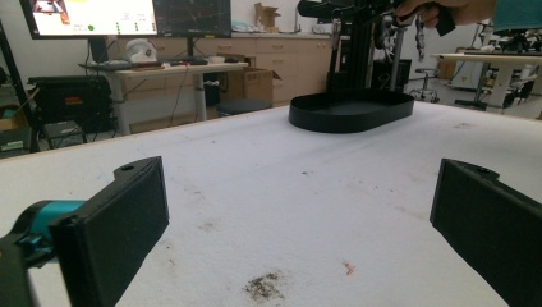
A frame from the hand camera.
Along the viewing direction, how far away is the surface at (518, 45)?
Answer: Around 2.02 m.
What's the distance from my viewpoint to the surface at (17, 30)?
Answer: 2.10 m.
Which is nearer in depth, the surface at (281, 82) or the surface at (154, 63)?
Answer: The surface at (154, 63) is nearer the lens.
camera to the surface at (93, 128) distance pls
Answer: Depth: 2.31 m.
